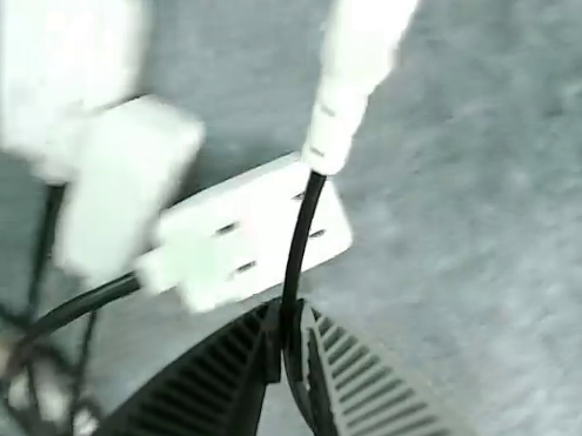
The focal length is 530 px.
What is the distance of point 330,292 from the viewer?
17.5 centimetres

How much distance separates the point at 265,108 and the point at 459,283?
0.082 metres

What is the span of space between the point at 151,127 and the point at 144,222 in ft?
0.089

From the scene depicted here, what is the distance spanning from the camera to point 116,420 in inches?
3.51

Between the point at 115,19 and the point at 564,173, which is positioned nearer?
the point at 115,19

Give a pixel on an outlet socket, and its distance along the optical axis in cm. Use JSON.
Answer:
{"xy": [252, 234], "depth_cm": 14.1}

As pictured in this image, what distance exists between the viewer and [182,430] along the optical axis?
0.291 feet

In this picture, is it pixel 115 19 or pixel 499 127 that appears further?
pixel 499 127

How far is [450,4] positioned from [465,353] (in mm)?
110

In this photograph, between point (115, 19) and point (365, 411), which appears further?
point (115, 19)

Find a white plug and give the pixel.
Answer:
(366, 44)

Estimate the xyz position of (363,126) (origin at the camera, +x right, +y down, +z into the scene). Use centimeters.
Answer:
(2.1, -2.6, 15.4)

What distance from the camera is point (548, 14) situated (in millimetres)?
140

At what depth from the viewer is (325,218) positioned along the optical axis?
5.70 inches

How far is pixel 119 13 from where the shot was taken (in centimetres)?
12.1

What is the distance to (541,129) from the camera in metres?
0.151

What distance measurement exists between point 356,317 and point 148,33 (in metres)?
0.107

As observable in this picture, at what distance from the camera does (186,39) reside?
0.488ft

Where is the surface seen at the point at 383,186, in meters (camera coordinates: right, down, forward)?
(0.028, -0.010, 0.160)
